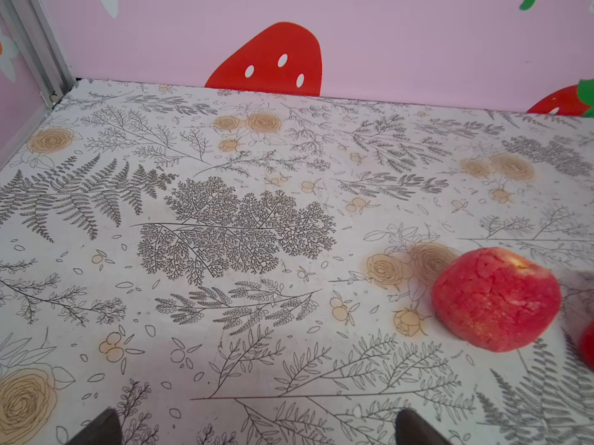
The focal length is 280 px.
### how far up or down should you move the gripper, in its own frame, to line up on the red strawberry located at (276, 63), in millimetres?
up: 131 millimetres

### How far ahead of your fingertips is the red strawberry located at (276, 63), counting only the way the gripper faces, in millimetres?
~325 millimetres

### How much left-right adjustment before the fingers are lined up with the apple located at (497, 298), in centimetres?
right: 13.0 centimetres

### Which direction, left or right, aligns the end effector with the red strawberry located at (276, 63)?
right

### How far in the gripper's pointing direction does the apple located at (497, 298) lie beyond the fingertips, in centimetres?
~6.6 centimetres

